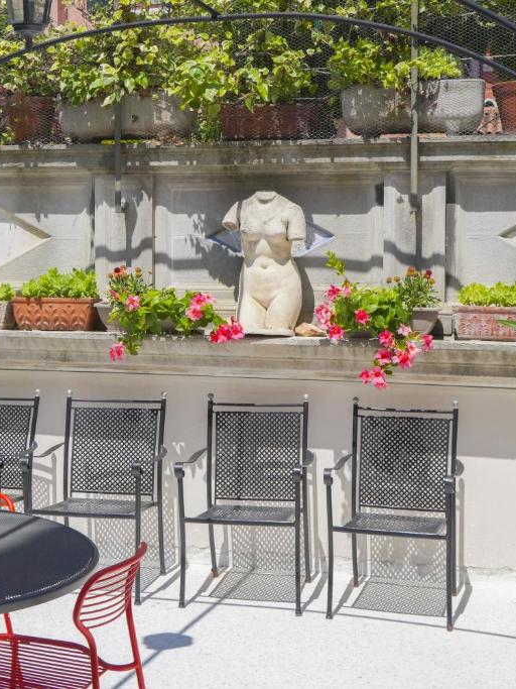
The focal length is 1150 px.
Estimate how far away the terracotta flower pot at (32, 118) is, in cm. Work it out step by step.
Edges: (3, 111), (54, 111)
True size ≈ 30.7 cm
Size in pixels = 54 - 3 = 51 px
Distance from the camera = focal length * true size / size in pixels = 1150 * 30.7 / 51 = 692.3 cm
